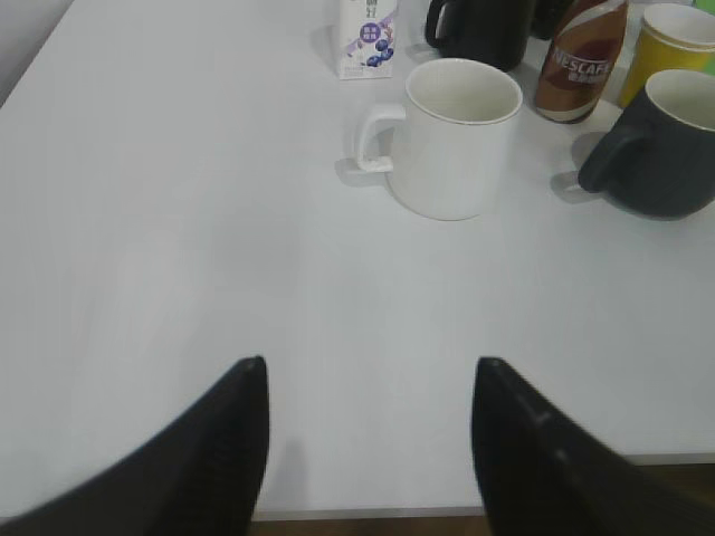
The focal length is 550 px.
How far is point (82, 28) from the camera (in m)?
0.572
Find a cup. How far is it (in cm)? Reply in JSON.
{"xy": [453, 144], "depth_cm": 36.5}
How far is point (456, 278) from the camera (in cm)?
37.4
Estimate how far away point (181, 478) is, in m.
0.073
